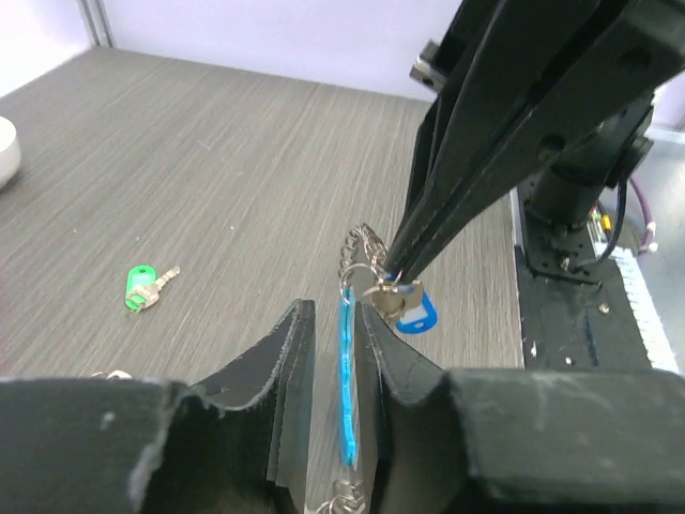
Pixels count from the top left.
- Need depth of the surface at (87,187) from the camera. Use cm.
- About 45.4 cm.
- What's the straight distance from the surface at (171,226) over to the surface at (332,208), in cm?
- About 16.7 cm.
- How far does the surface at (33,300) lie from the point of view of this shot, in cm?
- About 34.9 cm.
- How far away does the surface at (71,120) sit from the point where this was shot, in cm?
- About 54.8 cm.
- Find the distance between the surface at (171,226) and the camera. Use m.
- About 0.423 m.
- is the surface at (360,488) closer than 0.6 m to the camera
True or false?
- True.
